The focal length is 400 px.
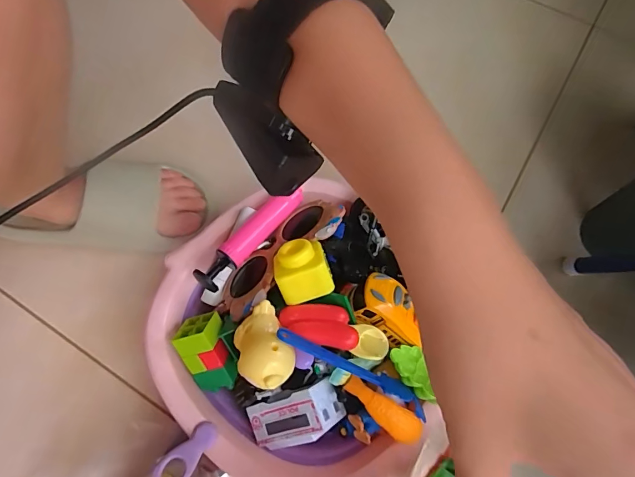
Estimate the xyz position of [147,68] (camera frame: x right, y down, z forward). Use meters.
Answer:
(-0.288, -0.288, 0.681)

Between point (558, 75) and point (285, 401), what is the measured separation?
0.633 m

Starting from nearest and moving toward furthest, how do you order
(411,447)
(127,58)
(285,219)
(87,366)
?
(411,447), (285,219), (87,366), (127,58)

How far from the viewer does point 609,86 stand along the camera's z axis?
61.6cm

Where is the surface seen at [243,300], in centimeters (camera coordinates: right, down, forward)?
(-6.5, 5.4, 35.1)

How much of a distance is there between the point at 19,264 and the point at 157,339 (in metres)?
0.231

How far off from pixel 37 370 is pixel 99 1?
0.542 meters

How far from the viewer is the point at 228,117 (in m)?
0.227

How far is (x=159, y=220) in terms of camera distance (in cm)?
46.3

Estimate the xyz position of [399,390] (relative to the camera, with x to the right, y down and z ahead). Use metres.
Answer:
(0.065, 0.121, 0.320)

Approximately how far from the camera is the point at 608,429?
119 millimetres

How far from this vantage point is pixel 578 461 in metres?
0.120

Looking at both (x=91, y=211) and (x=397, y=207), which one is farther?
(x=91, y=211)

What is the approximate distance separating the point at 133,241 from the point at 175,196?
2.77 inches

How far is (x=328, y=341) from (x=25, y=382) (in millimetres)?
343

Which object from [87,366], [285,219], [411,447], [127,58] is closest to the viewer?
[411,447]

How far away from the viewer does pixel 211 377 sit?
0.350m

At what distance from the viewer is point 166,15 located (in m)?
0.628

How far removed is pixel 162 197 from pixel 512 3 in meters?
0.659

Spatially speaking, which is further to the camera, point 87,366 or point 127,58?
point 127,58

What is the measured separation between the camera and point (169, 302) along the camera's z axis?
374 millimetres

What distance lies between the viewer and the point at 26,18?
16.4 cm

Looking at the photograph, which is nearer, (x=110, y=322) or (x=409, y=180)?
(x=409, y=180)
